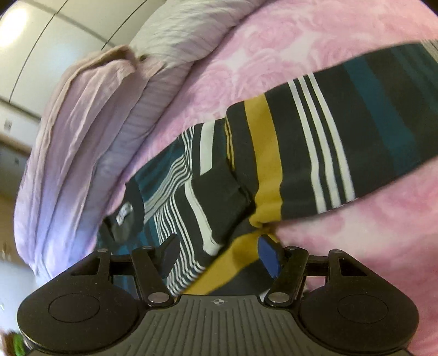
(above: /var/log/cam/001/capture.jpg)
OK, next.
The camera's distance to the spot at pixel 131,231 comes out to three hundred forty-seven millimetres.
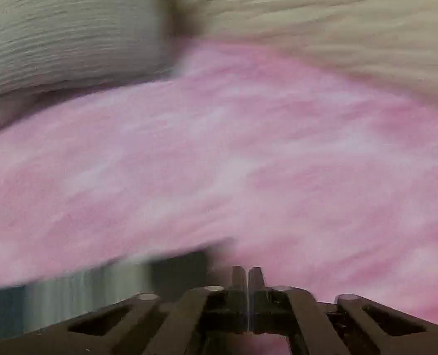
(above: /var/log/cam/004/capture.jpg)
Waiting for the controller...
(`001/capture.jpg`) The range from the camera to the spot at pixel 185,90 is three hundred eighty-eight millimetres.
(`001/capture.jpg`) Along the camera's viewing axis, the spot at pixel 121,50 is two hundred ninety-six millimetres out.
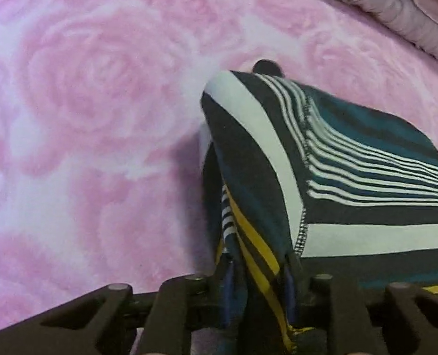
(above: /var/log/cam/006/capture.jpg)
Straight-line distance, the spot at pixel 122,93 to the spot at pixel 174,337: one hundred eighty-four millimetres.
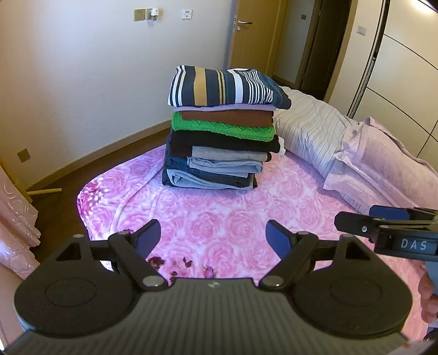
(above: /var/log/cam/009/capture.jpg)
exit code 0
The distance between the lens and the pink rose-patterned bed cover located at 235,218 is six hundred fifty-four millimetres.
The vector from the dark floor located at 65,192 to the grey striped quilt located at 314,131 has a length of one thousand five hundred seventy-six millimetres.
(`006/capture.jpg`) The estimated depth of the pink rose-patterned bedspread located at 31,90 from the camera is one hundred ninety-five millimetres.
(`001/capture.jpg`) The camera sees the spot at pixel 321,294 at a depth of fifty-four millimetres.
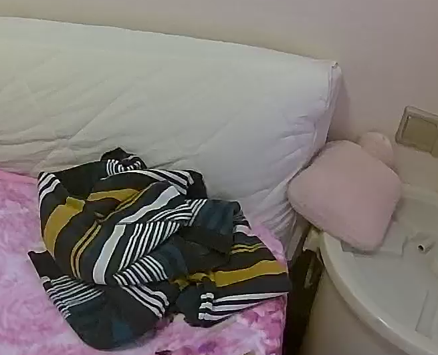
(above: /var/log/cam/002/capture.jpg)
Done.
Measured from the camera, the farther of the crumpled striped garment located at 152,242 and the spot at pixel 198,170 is the spot at pixel 198,170.
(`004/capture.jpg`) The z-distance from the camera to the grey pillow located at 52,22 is three hundred eighty-six millimetres.
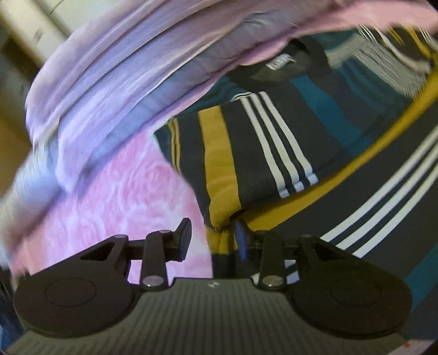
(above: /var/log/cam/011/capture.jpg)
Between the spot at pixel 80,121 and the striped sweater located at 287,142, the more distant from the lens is the spot at pixel 80,121.
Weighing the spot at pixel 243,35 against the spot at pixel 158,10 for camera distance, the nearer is the spot at pixel 158,10.
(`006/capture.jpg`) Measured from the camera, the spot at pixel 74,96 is two hundred seven millimetres away.
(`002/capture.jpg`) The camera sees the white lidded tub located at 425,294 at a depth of eight hundred twenty-five millimetres.
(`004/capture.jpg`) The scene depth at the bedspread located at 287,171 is two hundred thirty-four millimetres.
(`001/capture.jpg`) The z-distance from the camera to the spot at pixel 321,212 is one hundred sixty-one millimetres.
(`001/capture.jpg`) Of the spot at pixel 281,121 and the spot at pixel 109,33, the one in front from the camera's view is the spot at pixel 281,121.
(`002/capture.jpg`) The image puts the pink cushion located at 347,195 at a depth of eight hundred eighty millimetres.
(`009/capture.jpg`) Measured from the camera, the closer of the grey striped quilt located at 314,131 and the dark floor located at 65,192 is the grey striped quilt.
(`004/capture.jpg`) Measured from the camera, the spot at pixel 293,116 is two hundred eighty-one millimetres away.
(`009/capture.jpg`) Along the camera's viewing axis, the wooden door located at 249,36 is one thousand six hundred fifty-three millimetres out.
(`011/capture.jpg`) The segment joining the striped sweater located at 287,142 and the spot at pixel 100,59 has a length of three hundred forty-two millimetres.
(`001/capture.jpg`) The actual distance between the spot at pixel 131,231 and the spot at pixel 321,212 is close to three hundred nineteen millimetres.
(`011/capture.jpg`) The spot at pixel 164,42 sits three hundred eleven millimetres from the camera.
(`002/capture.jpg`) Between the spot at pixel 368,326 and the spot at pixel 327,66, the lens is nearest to the spot at pixel 368,326.
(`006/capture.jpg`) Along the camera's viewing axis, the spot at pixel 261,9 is three hundred fifty-two millimetres out.
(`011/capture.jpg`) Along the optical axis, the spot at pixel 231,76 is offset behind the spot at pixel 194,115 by fifty-four millimetres.
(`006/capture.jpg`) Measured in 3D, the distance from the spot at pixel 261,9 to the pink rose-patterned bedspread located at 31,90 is two hundred fifty-nine millimetres.
